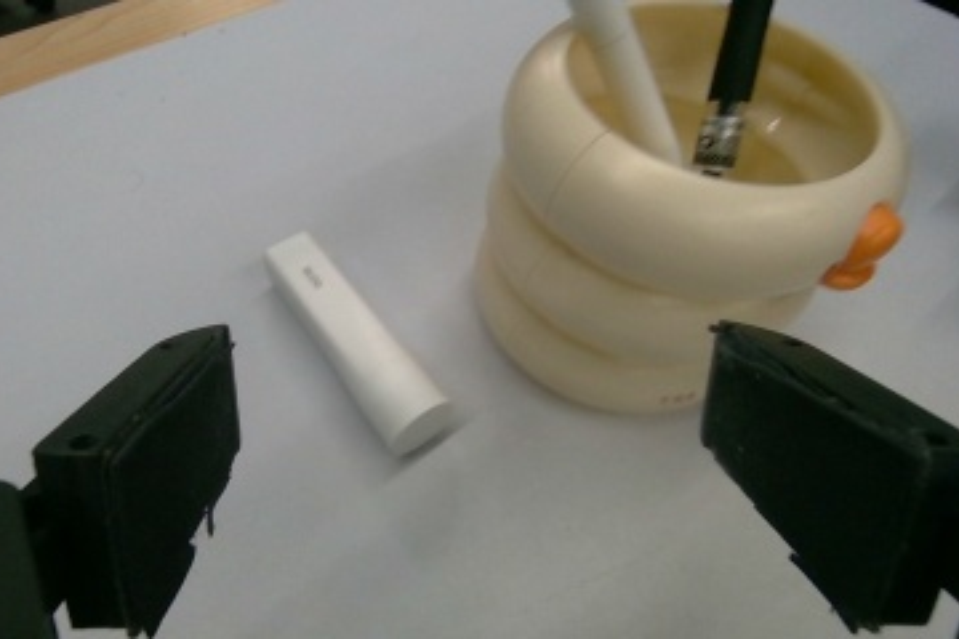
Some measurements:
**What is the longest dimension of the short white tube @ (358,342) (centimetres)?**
Roughly 9.2 centimetres.

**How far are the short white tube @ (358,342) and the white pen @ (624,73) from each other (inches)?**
They're about 4.3 inches apart.

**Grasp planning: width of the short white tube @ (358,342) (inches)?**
I'd say 0.8 inches.

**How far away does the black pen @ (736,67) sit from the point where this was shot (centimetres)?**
Somewhere near 16.3 centimetres.

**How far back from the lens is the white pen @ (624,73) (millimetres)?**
148 millimetres.

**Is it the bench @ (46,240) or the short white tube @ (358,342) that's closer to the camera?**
I'd say the short white tube.

